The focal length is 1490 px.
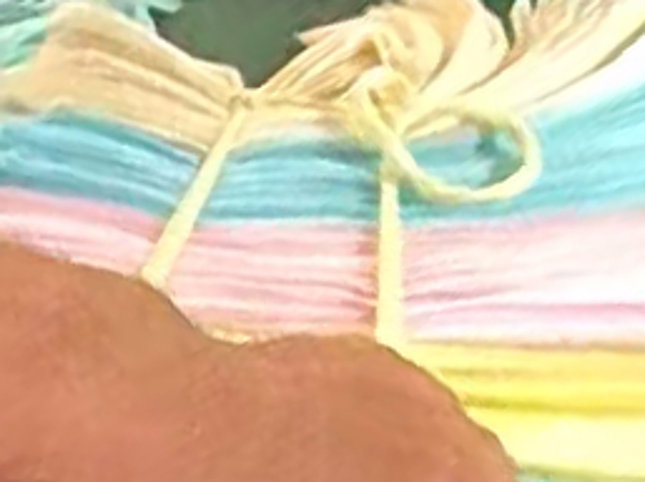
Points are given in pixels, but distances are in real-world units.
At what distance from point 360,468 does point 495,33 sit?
1.060ft

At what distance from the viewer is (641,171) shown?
0.563m

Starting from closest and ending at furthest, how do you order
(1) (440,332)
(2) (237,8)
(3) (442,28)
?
(1) (440,332) < (3) (442,28) < (2) (237,8)

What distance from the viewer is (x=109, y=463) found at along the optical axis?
0.343 metres

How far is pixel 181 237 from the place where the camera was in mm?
558

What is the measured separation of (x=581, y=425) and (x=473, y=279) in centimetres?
6.9

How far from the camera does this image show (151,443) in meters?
0.343

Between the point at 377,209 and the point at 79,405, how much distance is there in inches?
9.64

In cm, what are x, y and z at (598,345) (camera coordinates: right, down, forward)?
(9.3, 3.5, 51.1)

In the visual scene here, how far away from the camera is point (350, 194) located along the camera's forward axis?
1.872 ft

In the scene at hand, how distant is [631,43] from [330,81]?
127 mm

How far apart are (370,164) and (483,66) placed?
0.076 m

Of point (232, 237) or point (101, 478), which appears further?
point (232, 237)

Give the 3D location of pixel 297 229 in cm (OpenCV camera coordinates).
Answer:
(-0.9, -0.4, 55.7)

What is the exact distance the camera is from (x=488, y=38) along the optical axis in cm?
63.8

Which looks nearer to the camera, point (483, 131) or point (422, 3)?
point (483, 131)

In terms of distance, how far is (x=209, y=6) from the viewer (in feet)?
3.045

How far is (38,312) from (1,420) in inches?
1.02

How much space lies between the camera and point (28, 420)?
1.089 feet

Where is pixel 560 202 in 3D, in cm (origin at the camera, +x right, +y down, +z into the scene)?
(8.8, -1.4, 55.4)

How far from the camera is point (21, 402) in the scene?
0.330m

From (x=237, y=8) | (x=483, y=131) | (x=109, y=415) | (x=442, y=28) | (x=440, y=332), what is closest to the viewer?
(x=109, y=415)

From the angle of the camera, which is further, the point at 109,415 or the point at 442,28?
the point at 442,28
